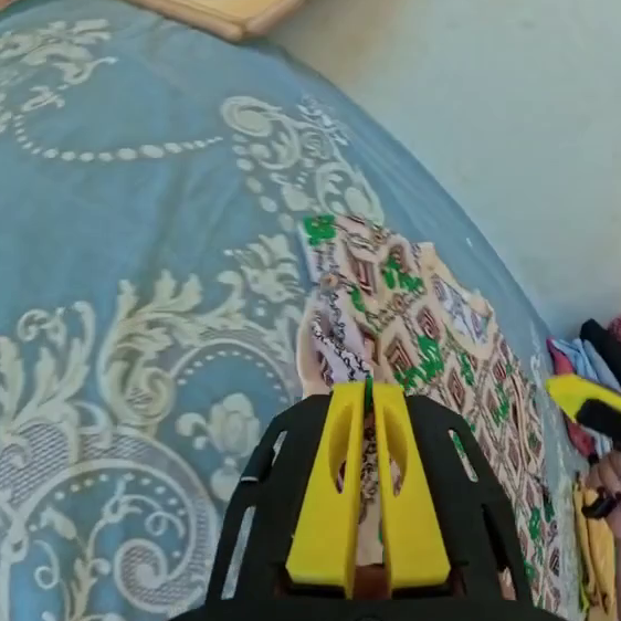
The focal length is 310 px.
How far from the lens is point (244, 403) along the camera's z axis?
0.566 feet

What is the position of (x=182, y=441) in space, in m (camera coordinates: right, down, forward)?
(-0.066, 0.061, 0.142)

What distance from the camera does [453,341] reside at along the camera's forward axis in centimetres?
35.2

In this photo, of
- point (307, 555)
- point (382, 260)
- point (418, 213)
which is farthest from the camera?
point (418, 213)

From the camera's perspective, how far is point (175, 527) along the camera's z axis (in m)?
0.117

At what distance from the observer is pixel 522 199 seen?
60.8cm

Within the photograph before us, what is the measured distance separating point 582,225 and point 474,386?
2.057 ft

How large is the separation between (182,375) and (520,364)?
608 millimetres

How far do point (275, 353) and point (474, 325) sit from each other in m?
0.334

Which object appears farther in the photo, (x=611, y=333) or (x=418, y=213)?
(x=611, y=333)

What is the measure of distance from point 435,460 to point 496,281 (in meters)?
0.665

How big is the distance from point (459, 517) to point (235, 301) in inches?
6.99

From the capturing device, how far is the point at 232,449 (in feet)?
0.509

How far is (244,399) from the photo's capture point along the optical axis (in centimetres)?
17.4

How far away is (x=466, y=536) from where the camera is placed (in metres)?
0.052

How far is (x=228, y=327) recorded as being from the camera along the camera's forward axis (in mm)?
191

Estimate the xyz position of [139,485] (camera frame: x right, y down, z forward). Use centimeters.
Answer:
(-8.3, 7.3, 11.9)

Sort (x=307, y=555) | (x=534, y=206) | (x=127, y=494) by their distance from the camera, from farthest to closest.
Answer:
(x=534, y=206) → (x=127, y=494) → (x=307, y=555)

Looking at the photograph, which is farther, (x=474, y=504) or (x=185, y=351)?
(x=185, y=351)

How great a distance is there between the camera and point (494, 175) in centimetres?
59.1

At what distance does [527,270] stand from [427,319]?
24.41 inches

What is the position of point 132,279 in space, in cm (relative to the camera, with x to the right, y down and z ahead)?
(-10.1, -2.2, 16.8)

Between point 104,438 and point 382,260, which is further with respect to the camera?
point 382,260
